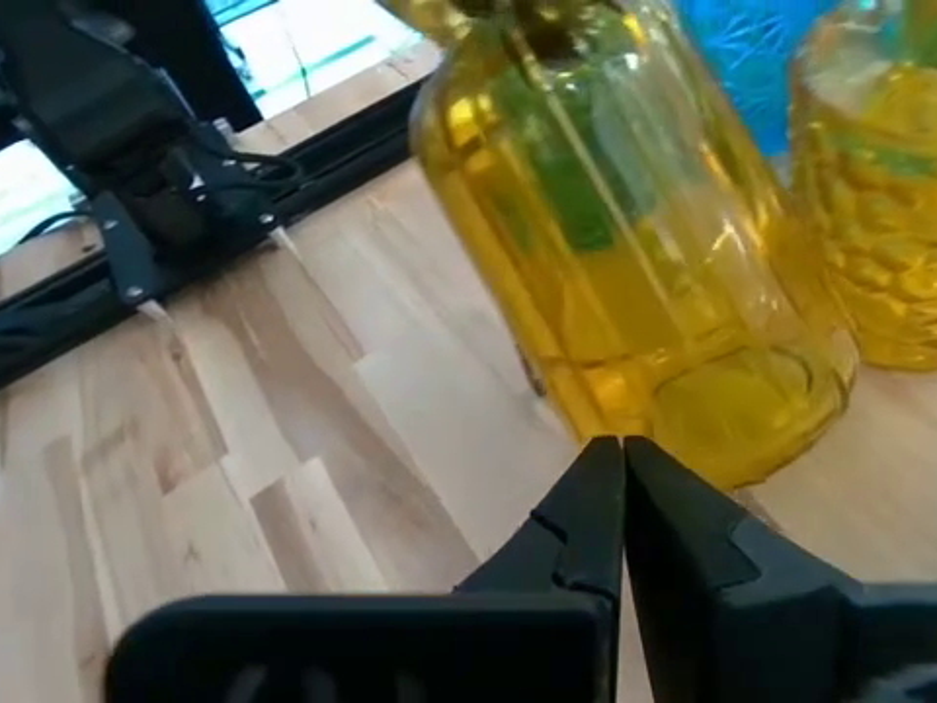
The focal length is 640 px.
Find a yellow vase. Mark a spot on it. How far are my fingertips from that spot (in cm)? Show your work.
Where the fingertips would meet: at (623, 459), depth: about 10.9 cm
Yellow vase: at (613, 198), depth: about 10.6 cm
Forward = object depth - fingertip depth = 10.6 - 10.9 = -0.3 cm
Right of the fingertips: about -0.2 cm
Down from the fingertips: about -4.4 cm
Total distance = sqrt(forward^2 + right^2 + down^2) = sqrt((-0.3)^2 + (-0.2)^2 + (-4.4)^2) = 4.4 cm
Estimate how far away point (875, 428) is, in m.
0.163
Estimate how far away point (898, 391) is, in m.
0.168
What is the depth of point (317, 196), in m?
0.520
